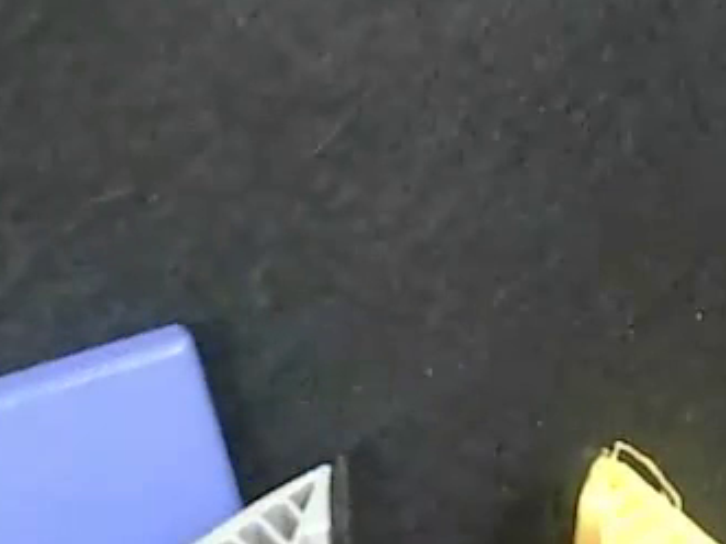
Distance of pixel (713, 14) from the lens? Its depth is about 143 mm.
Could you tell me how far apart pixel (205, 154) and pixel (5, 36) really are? Roughly 25 mm.
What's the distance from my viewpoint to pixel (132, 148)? Approximately 124 mm.
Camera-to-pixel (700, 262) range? It's about 145 mm away.
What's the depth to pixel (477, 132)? It's roughly 135 mm from the lens.
